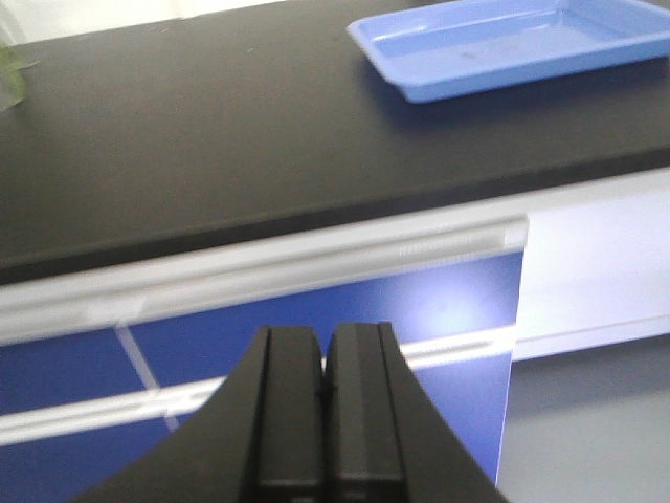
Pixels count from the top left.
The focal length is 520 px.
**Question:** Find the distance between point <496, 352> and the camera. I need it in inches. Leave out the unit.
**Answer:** 22.3

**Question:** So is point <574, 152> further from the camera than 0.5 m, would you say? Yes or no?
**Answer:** No.

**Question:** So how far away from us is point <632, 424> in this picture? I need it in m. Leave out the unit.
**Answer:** 1.043

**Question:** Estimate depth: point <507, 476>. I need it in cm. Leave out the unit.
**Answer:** 100.4

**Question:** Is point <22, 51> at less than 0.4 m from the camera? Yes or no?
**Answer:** No.

